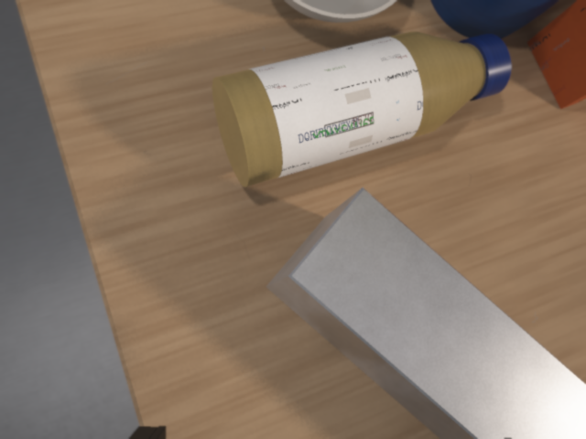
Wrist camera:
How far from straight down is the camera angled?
Around 16 degrees.
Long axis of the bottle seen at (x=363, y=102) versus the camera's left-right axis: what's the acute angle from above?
Around 20 degrees.
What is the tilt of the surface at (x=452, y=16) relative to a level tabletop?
Around 81 degrees.
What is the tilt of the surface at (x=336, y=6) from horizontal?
Around 0 degrees.
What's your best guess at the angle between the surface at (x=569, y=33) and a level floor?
Around 90 degrees.
